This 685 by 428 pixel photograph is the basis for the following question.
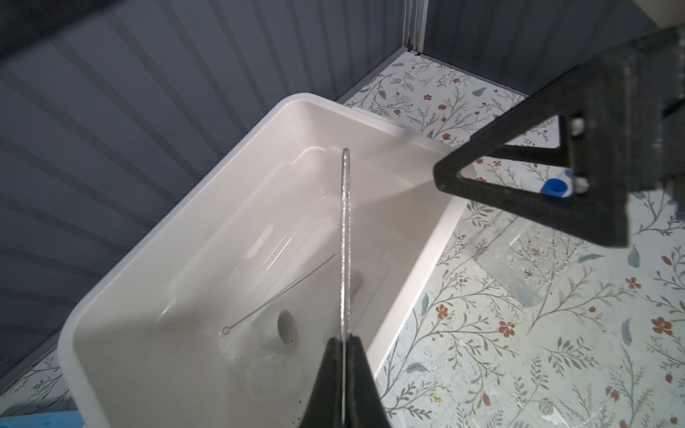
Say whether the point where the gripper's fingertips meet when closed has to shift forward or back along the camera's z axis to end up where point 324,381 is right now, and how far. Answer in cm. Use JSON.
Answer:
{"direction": "back", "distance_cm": 2.3}

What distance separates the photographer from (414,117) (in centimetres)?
48.2

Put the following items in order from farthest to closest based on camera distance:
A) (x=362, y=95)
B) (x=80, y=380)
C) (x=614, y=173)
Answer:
(x=362, y=95) → (x=80, y=380) → (x=614, y=173)

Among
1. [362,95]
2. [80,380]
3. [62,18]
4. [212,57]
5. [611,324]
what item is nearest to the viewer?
[80,380]

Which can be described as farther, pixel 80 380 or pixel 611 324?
pixel 611 324

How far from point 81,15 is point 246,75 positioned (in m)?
0.188

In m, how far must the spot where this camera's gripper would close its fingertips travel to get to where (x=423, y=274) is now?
0.104

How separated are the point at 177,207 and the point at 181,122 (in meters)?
0.200

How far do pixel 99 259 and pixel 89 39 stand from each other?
0.311 m

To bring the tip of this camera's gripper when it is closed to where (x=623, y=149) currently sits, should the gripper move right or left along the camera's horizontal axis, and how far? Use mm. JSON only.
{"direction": "right", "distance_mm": 96}

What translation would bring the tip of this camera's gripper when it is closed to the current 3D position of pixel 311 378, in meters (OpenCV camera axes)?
(-0.040, 0.146, 0.213)

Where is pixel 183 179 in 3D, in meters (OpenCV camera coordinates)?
(-0.282, -0.058, 0.426)

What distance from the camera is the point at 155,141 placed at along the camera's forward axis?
364 millimetres

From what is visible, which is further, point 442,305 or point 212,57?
point 212,57

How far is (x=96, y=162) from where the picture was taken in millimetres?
329

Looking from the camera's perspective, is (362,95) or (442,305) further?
(362,95)

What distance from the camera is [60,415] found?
32.0 cm

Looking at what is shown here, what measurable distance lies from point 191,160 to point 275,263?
0.746 ft

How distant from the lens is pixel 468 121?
0.455 metres

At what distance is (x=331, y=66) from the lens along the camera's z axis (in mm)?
513

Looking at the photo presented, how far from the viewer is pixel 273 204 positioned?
1.112 feet

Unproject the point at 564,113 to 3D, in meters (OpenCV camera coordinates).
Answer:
(0.083, -0.036, 0.090)

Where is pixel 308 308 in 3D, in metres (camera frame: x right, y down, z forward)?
(-0.050, 0.128, 0.347)

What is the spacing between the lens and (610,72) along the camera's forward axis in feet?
0.254

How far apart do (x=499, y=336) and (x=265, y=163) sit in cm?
35.2

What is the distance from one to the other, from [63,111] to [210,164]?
186 millimetres

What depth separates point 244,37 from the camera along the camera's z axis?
1.212 feet
